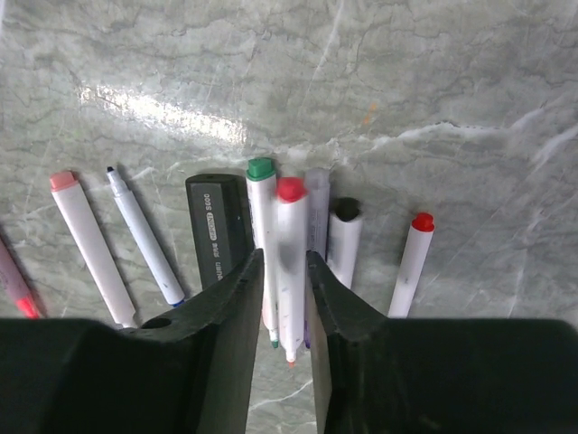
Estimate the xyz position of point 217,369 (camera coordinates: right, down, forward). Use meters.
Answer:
(-0.016, 0.032, 0.073)

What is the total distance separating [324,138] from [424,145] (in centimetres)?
4.1

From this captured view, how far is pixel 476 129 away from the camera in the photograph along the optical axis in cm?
13.8

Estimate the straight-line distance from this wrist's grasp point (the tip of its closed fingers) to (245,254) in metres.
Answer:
0.032

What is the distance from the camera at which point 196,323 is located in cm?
7.6

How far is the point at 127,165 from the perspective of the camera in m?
0.172

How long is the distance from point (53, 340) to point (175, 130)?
0.139 m

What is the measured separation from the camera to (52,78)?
15.8cm

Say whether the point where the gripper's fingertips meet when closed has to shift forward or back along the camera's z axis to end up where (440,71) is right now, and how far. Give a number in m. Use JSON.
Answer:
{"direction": "back", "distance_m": 0.018}

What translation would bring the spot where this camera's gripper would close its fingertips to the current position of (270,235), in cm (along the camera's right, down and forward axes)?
(-0.6, -0.9, 1.4)

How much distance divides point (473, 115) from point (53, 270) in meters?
0.243

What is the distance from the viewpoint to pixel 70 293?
223 mm

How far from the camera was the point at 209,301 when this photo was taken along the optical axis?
9.2 cm

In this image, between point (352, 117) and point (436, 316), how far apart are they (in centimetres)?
11.1

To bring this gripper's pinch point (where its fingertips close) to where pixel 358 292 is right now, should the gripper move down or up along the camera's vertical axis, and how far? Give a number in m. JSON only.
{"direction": "down", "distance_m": 0.022}

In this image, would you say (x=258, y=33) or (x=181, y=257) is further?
(x=181, y=257)

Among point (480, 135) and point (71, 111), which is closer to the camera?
point (480, 135)

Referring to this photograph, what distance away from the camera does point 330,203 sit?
16.2cm

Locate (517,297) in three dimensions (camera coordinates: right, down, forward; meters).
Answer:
(0.107, 0.039, 0.169)

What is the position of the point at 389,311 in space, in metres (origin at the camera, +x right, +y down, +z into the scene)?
(0.048, 0.050, 0.182)

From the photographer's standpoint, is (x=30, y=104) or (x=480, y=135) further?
(x=30, y=104)

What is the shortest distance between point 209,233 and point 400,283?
9.3 centimetres

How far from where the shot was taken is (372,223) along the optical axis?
164mm

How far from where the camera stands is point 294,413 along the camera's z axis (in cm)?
24.0

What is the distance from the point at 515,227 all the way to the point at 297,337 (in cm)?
11.7
